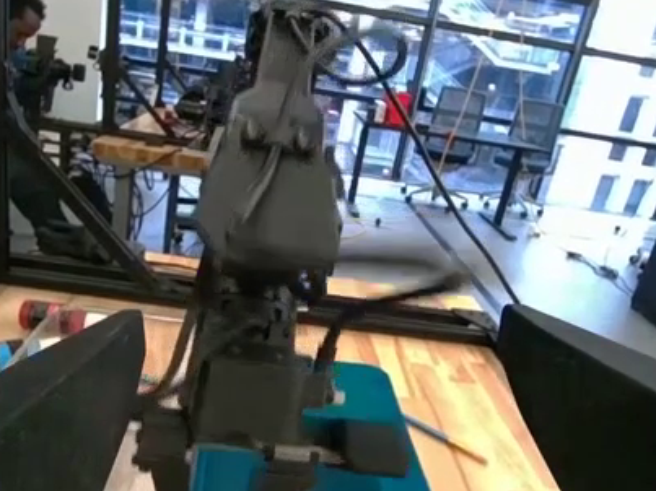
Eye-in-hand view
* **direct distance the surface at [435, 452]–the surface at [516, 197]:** 469.2 centimetres
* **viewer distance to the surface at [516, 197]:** 493.3 centimetres
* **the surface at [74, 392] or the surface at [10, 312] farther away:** the surface at [10, 312]
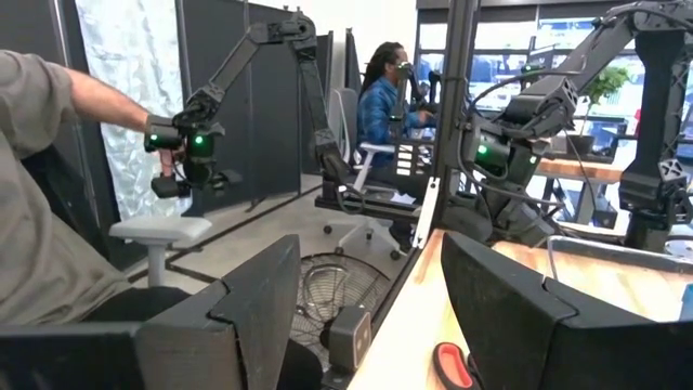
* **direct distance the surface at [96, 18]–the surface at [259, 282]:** 225.6 centimetres
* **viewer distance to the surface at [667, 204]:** 56.7 centimetres
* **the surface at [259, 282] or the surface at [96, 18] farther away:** the surface at [96, 18]
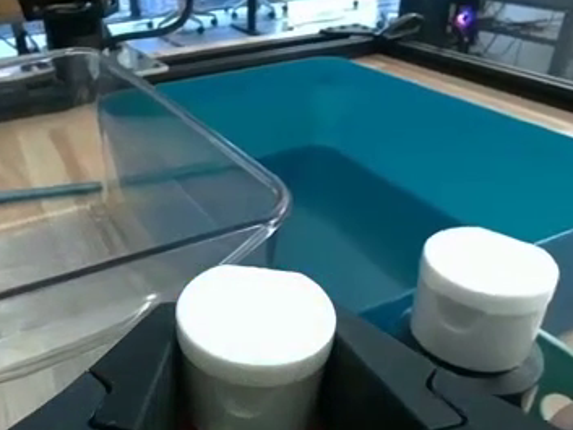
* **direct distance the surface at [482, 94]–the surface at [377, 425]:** 52.3 centimetres
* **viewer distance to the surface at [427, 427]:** 6.4 centimetres
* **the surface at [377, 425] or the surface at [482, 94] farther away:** the surface at [482, 94]
